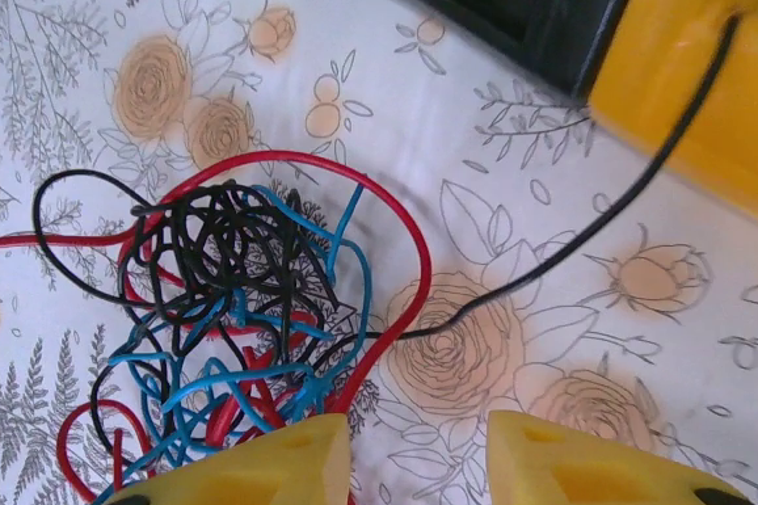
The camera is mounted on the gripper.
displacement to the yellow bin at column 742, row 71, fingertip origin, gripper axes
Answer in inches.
right: 1.9 in, up: 2.5 in and forward: 0.4 in
